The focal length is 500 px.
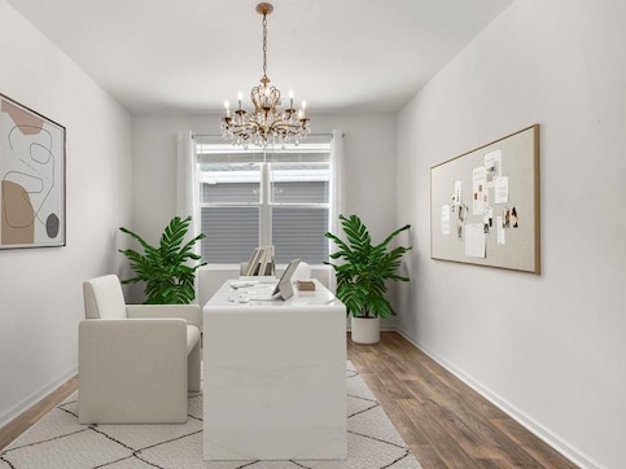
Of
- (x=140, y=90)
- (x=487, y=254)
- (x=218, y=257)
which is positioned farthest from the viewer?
(x=218, y=257)

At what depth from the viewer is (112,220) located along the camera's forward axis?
5095 mm

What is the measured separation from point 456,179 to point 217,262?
317 cm

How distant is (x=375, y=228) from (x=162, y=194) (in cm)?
261

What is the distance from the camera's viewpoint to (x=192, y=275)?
5548 millimetres

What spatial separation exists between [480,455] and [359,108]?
4.16 meters

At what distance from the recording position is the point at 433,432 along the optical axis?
2.91 metres

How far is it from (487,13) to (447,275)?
2.10 m

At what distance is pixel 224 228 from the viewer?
6091mm

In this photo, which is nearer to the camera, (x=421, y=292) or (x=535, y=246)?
(x=535, y=246)

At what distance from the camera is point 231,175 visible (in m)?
6.10

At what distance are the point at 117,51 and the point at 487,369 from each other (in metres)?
3.69

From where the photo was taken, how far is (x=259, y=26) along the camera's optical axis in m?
3.49

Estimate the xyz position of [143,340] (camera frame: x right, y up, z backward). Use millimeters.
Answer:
(-1003, -623, -2877)

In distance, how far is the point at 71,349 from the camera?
399 centimetres

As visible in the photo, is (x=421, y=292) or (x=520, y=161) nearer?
(x=520, y=161)

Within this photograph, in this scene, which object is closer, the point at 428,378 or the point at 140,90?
the point at 428,378

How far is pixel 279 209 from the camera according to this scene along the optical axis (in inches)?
242

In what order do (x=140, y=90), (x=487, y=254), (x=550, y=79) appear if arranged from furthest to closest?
(x=140, y=90) > (x=487, y=254) > (x=550, y=79)

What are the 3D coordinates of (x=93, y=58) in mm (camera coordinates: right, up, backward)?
(-1819, 1457, -4018)

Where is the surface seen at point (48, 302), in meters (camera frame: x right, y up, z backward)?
(-1.96, -0.50, -3.57)

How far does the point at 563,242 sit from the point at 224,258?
163 inches

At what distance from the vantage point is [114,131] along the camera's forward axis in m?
5.19
